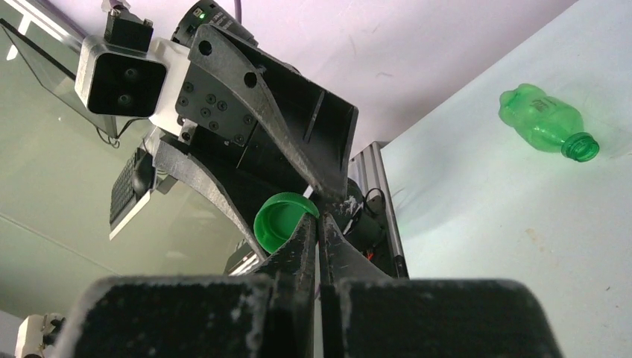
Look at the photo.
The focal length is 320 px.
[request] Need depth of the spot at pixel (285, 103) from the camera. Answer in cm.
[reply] Approx. 17.9 centimetres
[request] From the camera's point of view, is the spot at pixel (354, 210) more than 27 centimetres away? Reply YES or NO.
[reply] YES
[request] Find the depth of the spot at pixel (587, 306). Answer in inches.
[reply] Approx. 11.3 inches
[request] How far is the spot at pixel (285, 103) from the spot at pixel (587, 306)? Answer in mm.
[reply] Approx. 323 millimetres
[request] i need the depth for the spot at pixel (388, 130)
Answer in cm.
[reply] Approx. 77.8 centimetres
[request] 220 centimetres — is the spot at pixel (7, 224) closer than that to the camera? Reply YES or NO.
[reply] YES
